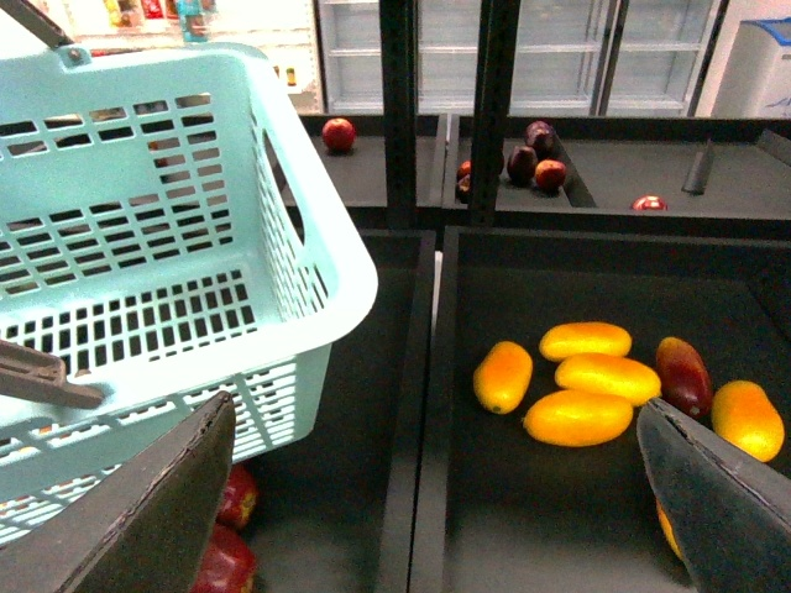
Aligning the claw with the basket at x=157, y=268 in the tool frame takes 23.2 cm to the left and 13.3 cm down.
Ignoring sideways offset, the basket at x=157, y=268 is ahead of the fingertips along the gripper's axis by 33.5 cm.
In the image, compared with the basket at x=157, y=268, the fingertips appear lower.
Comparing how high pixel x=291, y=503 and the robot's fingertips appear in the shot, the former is lower.
